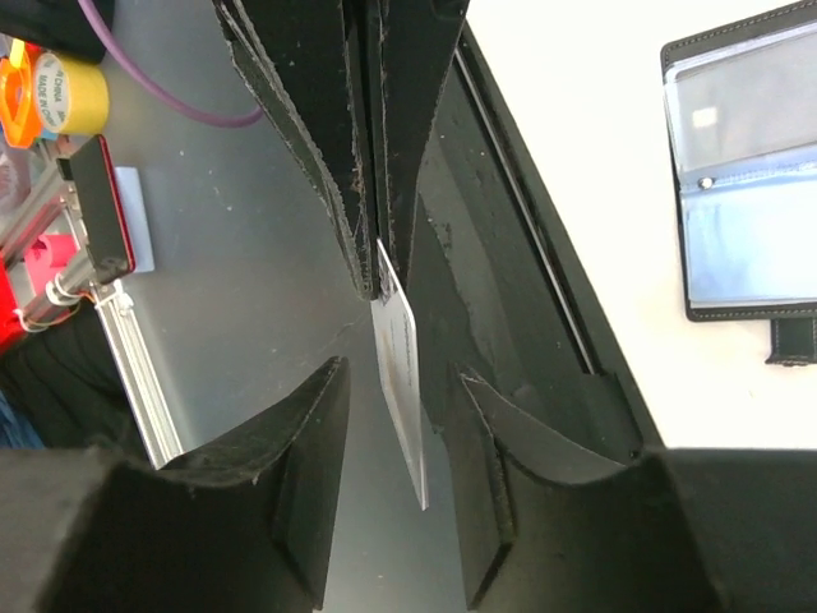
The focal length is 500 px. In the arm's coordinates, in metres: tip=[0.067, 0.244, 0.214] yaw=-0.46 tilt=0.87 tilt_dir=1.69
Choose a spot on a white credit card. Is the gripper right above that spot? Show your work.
White credit card: pixel (396, 328)
Where the gripper would land: (580, 286)
Gap right in the picture: about 0.009 m (measured parallel to the ground, though from here the point appears left of the landing spot)
Gap up in the picture: about 0.016 m (measured parallel to the ground, though from here the point appears below the landing spot)
Picture right, in the arm's axes = (cos(yaw), sin(yaw)) = (cos(-0.46), sin(-0.46)) = (0.896, -0.444)
Picture up, in the arm's axes = (-sin(yaw), cos(yaw)) = (0.444, 0.896)
Move = gap right * picture right + gap up * picture up = 0.009 * (0.896, -0.444) + 0.016 * (0.444, 0.896) = (0.015, 0.010) m
Target = tip + move = (0.067, 0.244) + (0.015, 0.010) = (0.082, 0.254) m
Distance to move = sqrt(0.015^2 + 0.010^2) = 0.018 m
Lined up (within 0.02 m)? 0.018 < 0.02, so yes
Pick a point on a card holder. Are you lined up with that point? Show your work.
Card holder: pixel (738, 79)
Where the gripper would land: (580, 286)
Gap right in the picture: about 0.076 m
Gap up in the picture: about 0.118 m
Picture right, in the arm's axes = (cos(yaw), sin(yaw)) = (cos(-0.46), sin(-0.46)) = (0.896, -0.444)
Picture up, in the arm's axes = (-sin(yaw), cos(yaw)) = (0.444, 0.896)
Move = gap right * picture right + gap up * picture up = 0.076 * (0.896, -0.444) + 0.118 * (0.444, 0.896) = (0.120, 0.072) m
Target = tip + move = (0.067, 0.244) + (0.120, 0.072) = (0.187, 0.316) m
Distance to move = sqrt(0.120^2 + 0.072^2) = 0.140 m
Lined up (within 0.02 m)? 0.140 >= 0.02, so no
